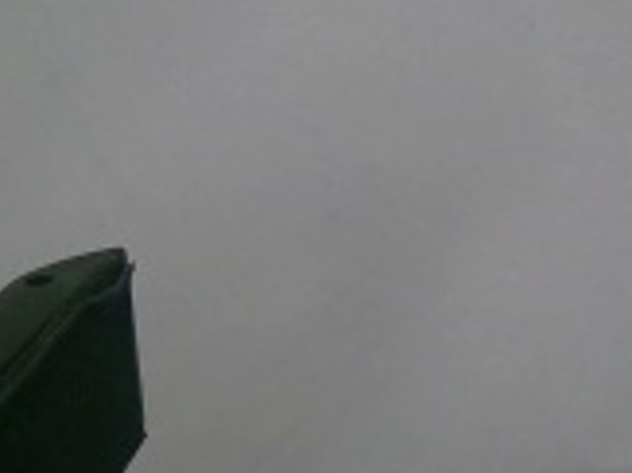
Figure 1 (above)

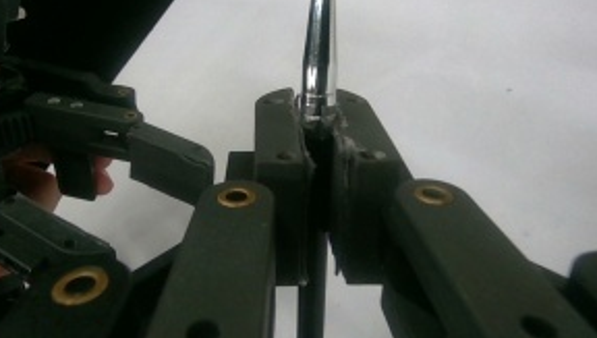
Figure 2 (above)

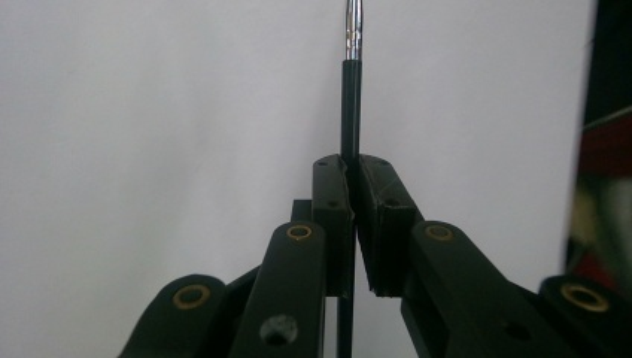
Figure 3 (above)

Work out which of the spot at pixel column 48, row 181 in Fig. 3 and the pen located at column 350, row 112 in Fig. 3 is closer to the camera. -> the pen located at column 350, row 112 in Fig. 3
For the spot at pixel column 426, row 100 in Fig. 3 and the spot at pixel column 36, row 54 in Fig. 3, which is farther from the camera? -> the spot at pixel column 426, row 100 in Fig. 3
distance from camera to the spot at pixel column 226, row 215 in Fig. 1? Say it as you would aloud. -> nineteen centimetres
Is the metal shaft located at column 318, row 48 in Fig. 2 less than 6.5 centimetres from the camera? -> no
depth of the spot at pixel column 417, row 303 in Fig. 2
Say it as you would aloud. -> eight centimetres
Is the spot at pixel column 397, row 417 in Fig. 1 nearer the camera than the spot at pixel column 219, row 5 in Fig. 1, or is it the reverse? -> the spot at pixel column 397, row 417 in Fig. 1
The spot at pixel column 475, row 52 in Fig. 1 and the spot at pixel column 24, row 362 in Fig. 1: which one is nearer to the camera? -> the spot at pixel column 24, row 362 in Fig. 1
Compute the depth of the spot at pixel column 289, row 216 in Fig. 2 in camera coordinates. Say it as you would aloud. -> eight centimetres
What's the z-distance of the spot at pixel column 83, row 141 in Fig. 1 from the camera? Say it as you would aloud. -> nineteen centimetres
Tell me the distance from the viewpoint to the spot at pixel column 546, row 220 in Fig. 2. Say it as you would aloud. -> sixteen centimetres
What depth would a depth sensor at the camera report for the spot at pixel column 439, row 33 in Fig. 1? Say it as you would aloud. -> twenty-one centimetres
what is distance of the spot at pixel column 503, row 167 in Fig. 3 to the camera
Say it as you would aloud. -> twenty-two centimetres
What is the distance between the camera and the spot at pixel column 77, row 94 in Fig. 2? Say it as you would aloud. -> nineteen centimetres
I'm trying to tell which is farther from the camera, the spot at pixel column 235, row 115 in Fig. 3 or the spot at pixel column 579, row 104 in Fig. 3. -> the spot at pixel column 579, row 104 in Fig. 3
